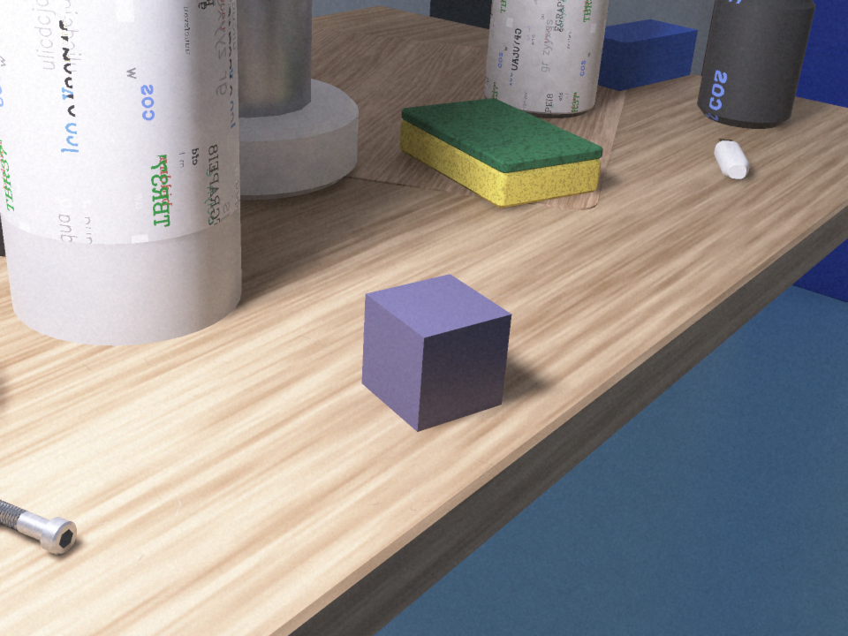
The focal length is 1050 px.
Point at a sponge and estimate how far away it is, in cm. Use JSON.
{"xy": [500, 151], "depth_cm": 52.5}
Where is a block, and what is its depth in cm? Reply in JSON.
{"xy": [435, 351], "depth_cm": 33.0}
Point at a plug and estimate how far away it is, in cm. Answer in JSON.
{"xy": [731, 159], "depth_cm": 58.4}
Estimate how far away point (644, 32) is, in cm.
76.6
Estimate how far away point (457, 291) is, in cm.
35.6
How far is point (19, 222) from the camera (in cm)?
36.6
